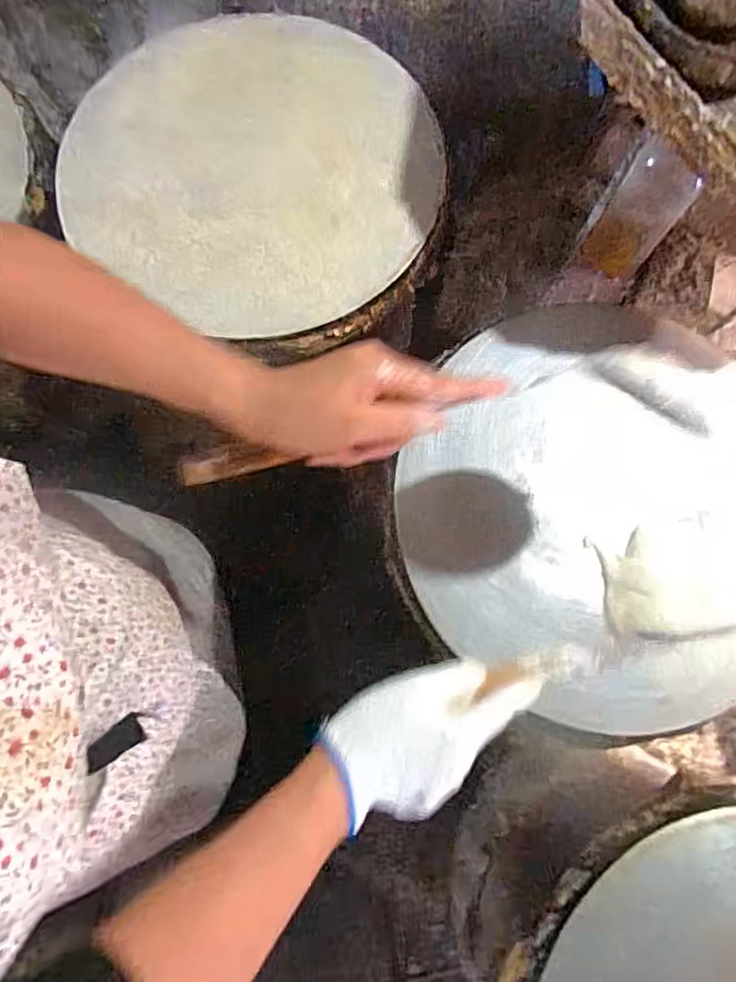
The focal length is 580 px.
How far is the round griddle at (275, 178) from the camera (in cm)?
59.0
